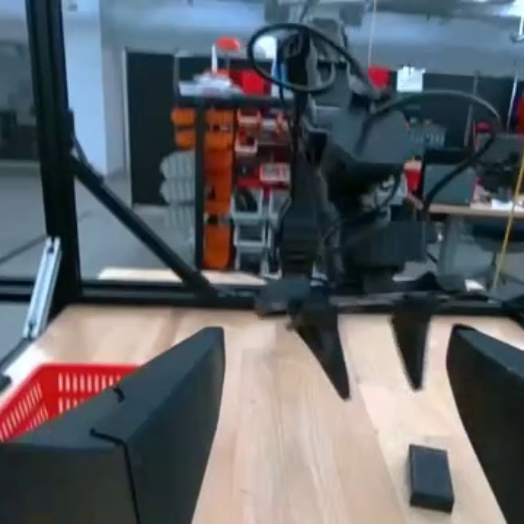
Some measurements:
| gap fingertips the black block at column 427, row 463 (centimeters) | 36.3 |
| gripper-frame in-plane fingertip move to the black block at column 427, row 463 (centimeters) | right 11.2, down 25.6 |
